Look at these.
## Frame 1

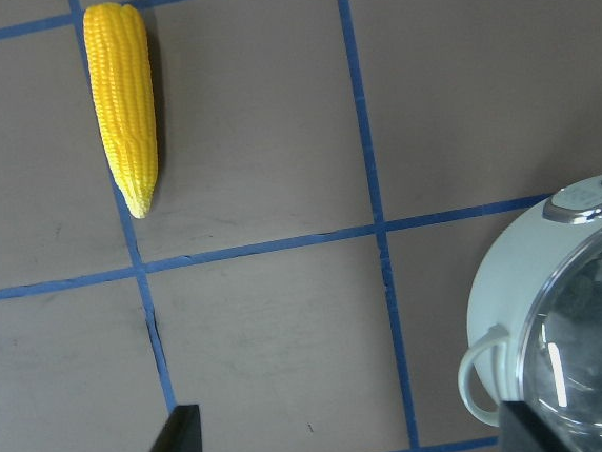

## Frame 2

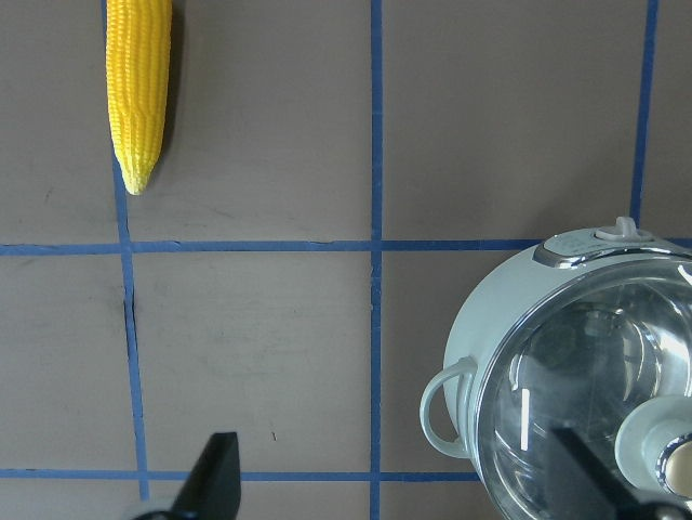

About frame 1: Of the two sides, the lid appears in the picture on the right.
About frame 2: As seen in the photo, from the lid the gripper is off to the left.
